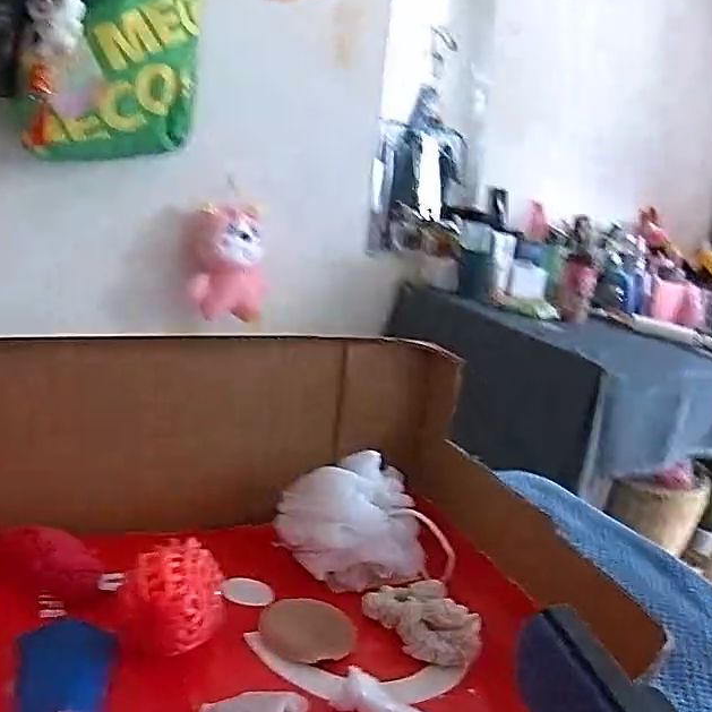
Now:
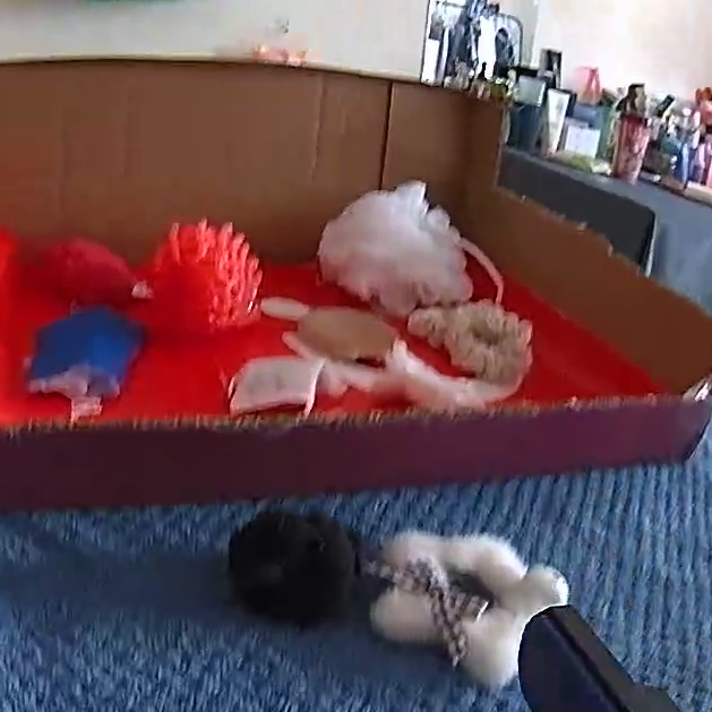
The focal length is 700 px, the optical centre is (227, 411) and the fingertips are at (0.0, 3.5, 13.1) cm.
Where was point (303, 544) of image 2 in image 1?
out of view
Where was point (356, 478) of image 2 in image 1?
out of view
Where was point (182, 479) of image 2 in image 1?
out of view
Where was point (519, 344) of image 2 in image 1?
[467, 636]
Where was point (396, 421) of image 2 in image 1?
out of view
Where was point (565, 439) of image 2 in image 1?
out of view
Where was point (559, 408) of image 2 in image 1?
out of view
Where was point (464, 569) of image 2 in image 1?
out of view
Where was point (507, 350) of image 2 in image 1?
[457, 641]
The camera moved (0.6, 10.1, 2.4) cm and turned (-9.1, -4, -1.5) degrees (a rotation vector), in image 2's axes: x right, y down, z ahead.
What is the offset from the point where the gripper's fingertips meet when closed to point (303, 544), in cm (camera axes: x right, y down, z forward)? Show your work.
Same point in image 1: out of view, so can't triangulate
Estimated depth ≈ 18.6 cm
Right of the camera = (x - centre x) * depth / focal length = (303 - 227) * 18.6 / 700 = 2.0 cm
Down from the camera = (y - centre y) * depth / focal length = (544 - 411) * 18.6 / 700 = 3.5 cm
Offset = (right, down, depth) - fingertips = (2.0, 3.5, 18.6) - (0.0, 3.5, 13.1) = (2.0, 0.0, 5.5) cm
Between the fingers? no
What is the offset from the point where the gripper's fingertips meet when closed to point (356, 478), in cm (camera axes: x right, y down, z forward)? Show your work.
Same point in image 1: out of view, so can't triangulate
Estimated depth ≈ 23.9 cm
Right of the camera = (x - centre x) * depth / focal length = (356 - 227) * 23.9 / 700 = 4.4 cm
Down from the camera = (y - centre y) * depth / focal length = (478 - 411) * 23.9 / 700 = 2.3 cm
Offset = (right, down, depth) - fingertips = (4.4, 2.3, 23.9) - (0.0, 3.5, 13.1) = (4.4, -1.2, 10.8) cm
Between the fingers? no
